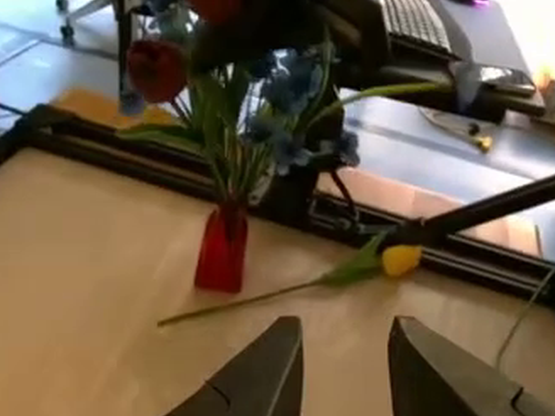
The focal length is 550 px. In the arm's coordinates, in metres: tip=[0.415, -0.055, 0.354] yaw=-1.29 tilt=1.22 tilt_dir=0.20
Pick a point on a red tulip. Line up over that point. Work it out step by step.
Red tulip: pixel (158, 66)
Spot straight below the gripper: below the picture
Offset right in the picture ≈ -0.078 m
Offset up in the picture ≈ 0.265 m
Picture right, in the arm's axes = (cos(yaw), sin(yaw)) = (cos(-1.29), sin(-1.29)) = (0.277, -0.961)
Picture up, in the arm's axes = (-sin(yaw), cos(yaw)) = (0.961, 0.277)
Move = offset right · picture right + offset up · picture up = -0.078 · (0.277, -0.961) + 0.265 · (0.961, 0.277) = (0.233, 0.148) m
Goal = tip + move = (0.415, -0.055) + (0.233, 0.148) = (0.648, 0.093) m
Length of the move = √(0.233² + 0.148²) = 0.276 m
Lined up before moving (within 0.02 m)? 0.276 ≥ 0.02, so no
